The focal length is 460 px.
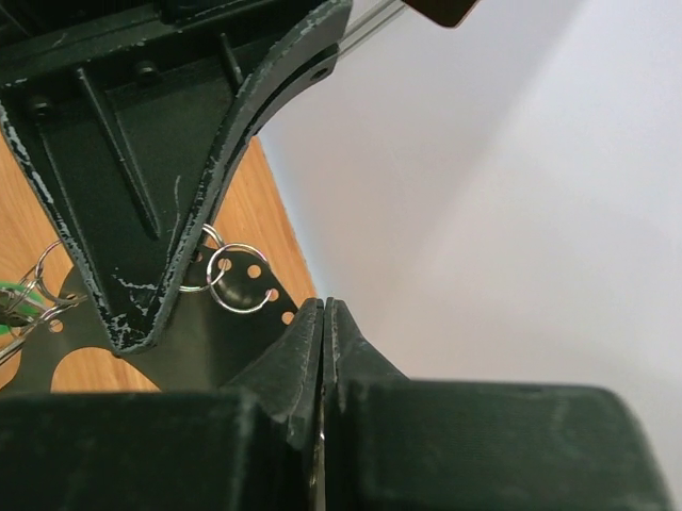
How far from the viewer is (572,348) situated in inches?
27.34

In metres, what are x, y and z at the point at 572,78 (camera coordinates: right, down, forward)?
(0.353, -0.271, 0.707)

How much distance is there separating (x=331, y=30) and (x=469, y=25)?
2.499ft

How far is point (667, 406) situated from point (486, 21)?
25.36 inches

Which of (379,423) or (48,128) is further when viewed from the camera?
(48,128)

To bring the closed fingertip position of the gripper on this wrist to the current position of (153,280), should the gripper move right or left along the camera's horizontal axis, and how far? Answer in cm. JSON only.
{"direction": "left", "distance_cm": 4.2}

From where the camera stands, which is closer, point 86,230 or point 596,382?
point 86,230

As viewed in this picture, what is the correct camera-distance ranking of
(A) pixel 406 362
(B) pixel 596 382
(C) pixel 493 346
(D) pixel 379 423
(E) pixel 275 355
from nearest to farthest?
(D) pixel 379 423, (E) pixel 275 355, (B) pixel 596 382, (C) pixel 493 346, (A) pixel 406 362

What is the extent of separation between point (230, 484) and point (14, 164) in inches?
22.12

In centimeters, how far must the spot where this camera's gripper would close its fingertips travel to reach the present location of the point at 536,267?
65.4

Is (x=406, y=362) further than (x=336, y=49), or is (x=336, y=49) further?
(x=406, y=362)

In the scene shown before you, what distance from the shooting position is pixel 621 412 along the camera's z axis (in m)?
0.034

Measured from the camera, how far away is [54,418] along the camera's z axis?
0.106 ft

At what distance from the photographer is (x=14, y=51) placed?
11.1 cm

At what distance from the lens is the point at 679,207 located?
2.102 ft

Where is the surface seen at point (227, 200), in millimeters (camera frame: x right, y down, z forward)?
(-192, -92, 762)

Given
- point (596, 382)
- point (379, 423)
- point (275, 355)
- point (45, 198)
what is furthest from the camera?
point (596, 382)

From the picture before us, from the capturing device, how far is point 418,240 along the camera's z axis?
0.810 m

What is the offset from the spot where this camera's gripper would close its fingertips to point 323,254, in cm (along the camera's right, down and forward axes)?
(-2.3, -1.8, 74.7)

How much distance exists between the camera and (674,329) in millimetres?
638

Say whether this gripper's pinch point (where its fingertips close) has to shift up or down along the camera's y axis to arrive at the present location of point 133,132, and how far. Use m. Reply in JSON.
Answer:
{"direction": "up", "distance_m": 0.052}

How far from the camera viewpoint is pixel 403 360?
813mm

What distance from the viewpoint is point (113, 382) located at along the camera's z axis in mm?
456

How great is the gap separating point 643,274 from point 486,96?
0.361 m

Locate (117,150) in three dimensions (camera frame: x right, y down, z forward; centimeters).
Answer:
(-6.1, -2.9, 12.2)

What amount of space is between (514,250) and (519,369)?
0.616ft

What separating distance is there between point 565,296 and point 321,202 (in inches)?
18.07
